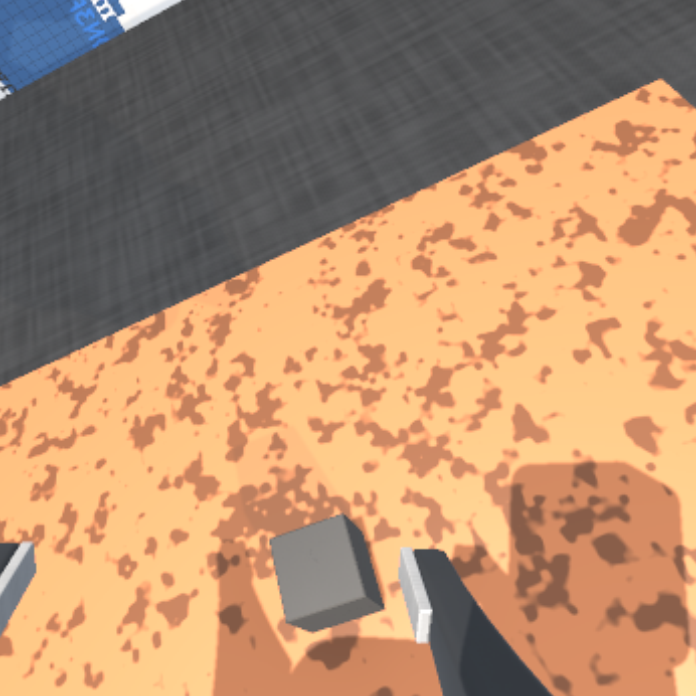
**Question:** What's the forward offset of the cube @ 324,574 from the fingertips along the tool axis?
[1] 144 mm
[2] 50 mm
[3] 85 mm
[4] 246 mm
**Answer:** [2]

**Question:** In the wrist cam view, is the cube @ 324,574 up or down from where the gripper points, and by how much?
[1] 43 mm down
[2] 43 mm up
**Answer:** [1]

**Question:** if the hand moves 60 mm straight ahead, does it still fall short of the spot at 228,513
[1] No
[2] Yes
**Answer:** [2]

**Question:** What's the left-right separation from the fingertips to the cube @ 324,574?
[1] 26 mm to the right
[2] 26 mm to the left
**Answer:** [1]

